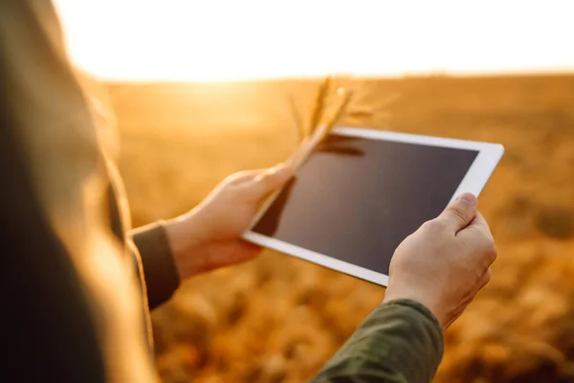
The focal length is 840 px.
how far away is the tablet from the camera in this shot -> approx. 31.8 inches
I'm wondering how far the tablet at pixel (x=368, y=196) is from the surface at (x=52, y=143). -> approx. 15.4 inches
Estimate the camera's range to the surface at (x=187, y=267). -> approx. 36.2 inches
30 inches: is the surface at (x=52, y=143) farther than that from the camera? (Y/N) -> N
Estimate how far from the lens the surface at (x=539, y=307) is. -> approx. 46.9 inches
